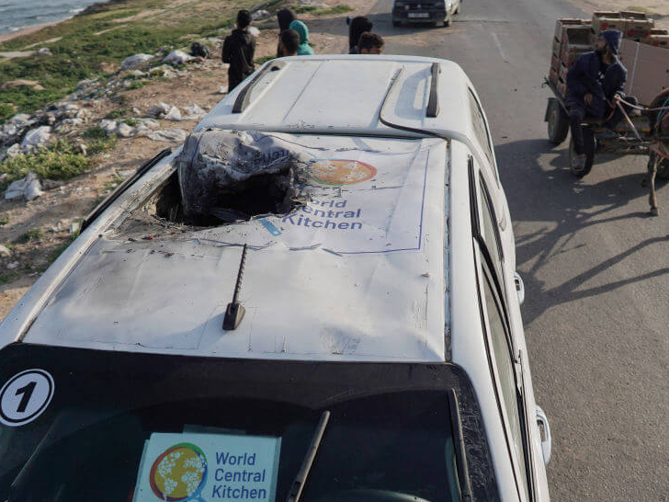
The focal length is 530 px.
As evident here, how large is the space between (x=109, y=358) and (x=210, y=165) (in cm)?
145

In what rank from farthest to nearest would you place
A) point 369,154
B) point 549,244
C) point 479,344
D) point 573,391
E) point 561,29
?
point 561,29 → point 549,244 → point 573,391 → point 369,154 → point 479,344

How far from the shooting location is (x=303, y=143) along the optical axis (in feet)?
10.2

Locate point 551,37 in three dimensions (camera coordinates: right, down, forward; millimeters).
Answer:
(6327, -6213, 14877)

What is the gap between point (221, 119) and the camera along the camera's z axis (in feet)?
11.1

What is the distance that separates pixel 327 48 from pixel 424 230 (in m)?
12.9

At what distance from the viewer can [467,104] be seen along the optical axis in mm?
3630

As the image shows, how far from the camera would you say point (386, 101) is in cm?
349

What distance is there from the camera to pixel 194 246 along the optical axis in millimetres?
2392

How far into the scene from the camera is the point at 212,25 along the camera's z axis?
23597 mm

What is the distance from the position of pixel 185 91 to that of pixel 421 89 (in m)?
8.37

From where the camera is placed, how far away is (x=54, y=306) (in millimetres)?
2151

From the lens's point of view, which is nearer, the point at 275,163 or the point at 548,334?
the point at 275,163

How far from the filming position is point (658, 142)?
5.98 metres

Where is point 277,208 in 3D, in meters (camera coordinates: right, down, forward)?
(-0.31, -0.24, 3.00)

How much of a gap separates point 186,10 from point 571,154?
99.4ft

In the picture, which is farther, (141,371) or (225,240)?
(225,240)

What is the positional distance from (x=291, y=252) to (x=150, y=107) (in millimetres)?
8729

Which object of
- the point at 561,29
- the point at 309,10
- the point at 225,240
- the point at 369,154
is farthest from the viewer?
the point at 309,10

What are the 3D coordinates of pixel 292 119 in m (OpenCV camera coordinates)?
(-0.26, -0.82, 3.32)

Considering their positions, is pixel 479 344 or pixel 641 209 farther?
pixel 641 209

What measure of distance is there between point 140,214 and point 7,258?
146 inches

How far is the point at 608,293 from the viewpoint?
502 cm
